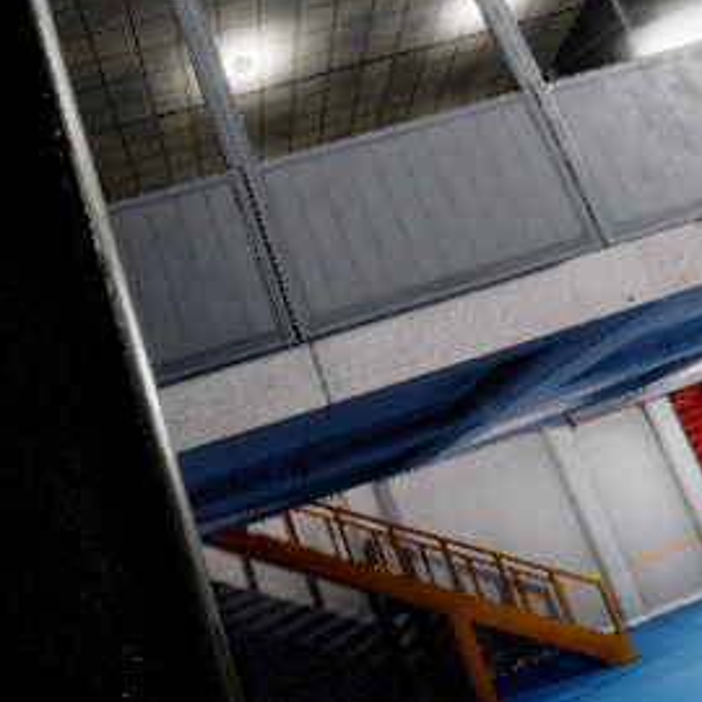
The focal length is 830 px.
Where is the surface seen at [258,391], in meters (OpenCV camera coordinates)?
(-0.54, 0.21, 4.74)

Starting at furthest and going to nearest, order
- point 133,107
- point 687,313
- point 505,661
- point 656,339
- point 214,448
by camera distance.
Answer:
point 505,661
point 656,339
point 687,313
point 133,107
point 214,448

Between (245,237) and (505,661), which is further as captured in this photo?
(505,661)

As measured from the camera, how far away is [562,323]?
5.02m

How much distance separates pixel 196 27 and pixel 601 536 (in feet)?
45.5

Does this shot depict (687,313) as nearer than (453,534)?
Yes

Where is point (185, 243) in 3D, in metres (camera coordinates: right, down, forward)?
(-1.01, -0.67, 4.96)

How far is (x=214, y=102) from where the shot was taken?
17.1 feet

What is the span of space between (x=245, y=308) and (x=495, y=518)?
1267 cm

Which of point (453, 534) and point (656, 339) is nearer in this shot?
point (656, 339)

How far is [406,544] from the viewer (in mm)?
16306

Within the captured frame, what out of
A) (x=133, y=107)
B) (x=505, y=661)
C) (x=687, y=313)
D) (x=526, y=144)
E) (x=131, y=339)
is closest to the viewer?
(x=131, y=339)

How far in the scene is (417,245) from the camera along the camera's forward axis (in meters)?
5.10

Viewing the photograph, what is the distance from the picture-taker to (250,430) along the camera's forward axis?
4.68 m

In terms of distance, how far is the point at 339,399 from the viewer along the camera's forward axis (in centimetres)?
478

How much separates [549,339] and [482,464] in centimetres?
1196

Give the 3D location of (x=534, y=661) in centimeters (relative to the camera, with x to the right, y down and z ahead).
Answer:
(335, 569, 1602)

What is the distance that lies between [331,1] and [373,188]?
238cm

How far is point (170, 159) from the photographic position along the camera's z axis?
8169 millimetres

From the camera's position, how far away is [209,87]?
524 centimetres

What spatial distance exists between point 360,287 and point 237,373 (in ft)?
2.96

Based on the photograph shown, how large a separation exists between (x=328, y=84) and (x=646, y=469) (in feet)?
39.8

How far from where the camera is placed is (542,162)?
533 centimetres
